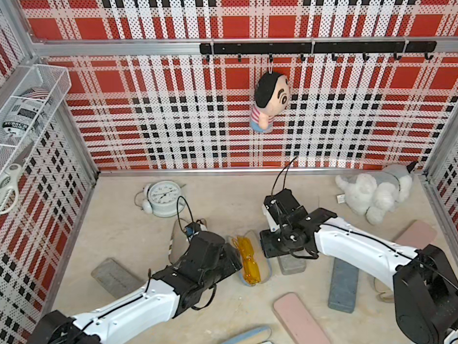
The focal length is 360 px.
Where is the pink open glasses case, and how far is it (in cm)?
(308, 334), 85.8 cm
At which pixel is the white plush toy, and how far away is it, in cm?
(364, 194), 105.2 cm
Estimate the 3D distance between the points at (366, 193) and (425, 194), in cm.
28.6
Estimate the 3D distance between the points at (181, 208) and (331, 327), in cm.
56.3
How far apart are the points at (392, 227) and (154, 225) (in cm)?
72.5
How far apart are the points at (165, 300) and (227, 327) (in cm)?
35.3
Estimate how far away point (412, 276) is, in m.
0.506
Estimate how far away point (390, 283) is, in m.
0.548
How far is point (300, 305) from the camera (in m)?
0.907
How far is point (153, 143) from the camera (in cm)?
120.2
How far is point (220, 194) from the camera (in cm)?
125.2
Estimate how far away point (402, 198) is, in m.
1.113
